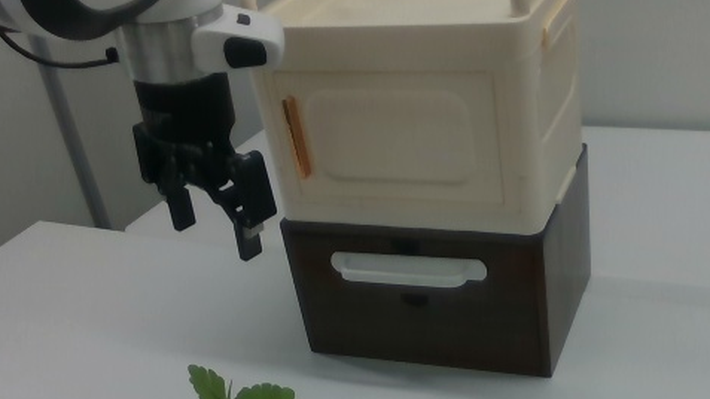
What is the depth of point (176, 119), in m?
0.730
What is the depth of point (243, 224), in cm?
78.4
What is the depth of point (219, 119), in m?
0.746
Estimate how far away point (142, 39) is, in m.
0.686
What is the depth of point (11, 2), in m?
0.595
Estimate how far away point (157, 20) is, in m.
0.679
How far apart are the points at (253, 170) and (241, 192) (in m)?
0.021
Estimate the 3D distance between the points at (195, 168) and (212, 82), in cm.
7.6
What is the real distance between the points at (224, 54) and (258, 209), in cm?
13.2
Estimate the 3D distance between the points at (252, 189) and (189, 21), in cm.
14.2
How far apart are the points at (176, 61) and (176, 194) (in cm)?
17.1
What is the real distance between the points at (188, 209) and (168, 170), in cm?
6.4
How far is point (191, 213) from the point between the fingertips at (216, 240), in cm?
4.5
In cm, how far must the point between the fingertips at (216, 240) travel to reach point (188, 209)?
4.7
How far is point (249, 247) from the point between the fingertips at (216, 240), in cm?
5.7
